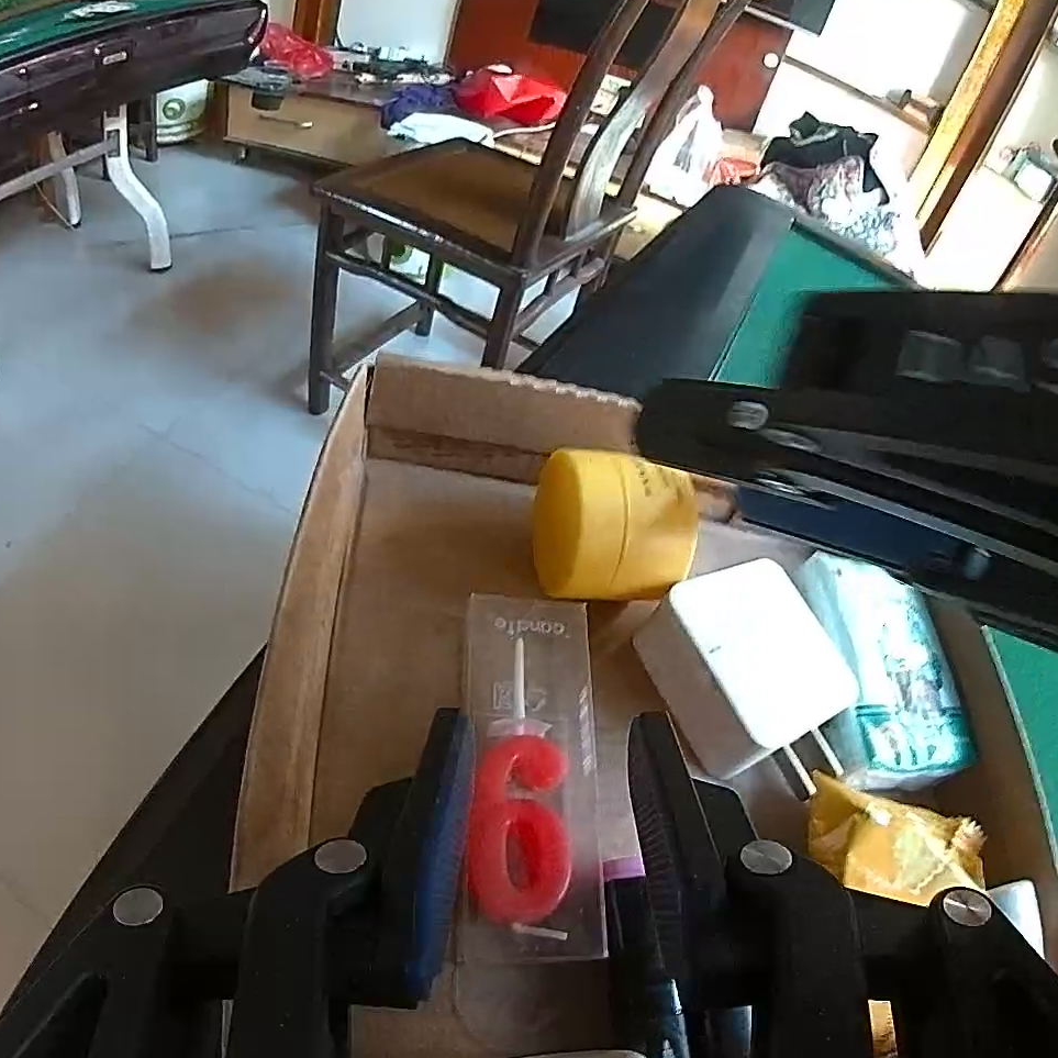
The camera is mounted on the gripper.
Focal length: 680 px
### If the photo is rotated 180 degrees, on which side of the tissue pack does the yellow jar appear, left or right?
right

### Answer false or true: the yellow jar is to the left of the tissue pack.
true

